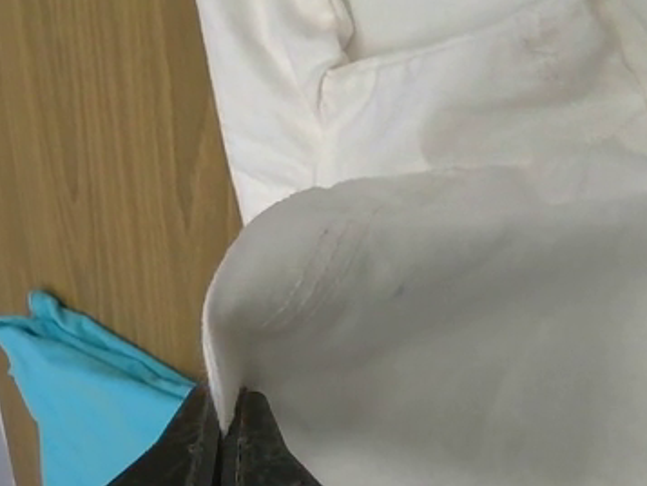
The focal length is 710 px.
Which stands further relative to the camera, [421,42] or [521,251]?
[421,42]

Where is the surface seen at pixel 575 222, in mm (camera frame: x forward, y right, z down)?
(216, 73, -5)

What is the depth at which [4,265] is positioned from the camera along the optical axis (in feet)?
1.57

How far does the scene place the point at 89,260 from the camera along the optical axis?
16.28 inches

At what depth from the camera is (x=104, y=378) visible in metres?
0.40

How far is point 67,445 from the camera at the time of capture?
0.47m

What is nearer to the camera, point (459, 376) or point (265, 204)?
point (459, 376)

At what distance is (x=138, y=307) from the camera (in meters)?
0.40

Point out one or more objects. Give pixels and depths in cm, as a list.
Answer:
- cream fabric [490, 349]: 22.5 cm

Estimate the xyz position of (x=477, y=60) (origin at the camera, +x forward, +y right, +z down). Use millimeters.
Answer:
(230, 47, -55)

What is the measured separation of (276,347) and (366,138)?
117 millimetres

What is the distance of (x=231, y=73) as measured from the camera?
29.4cm

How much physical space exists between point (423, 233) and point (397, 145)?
0.221ft

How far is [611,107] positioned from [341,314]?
10.5 centimetres

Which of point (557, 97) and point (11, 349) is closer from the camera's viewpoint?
point (557, 97)

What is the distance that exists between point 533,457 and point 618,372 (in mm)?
40

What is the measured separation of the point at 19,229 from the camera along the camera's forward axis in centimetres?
45.0

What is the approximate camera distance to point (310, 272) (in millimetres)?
176
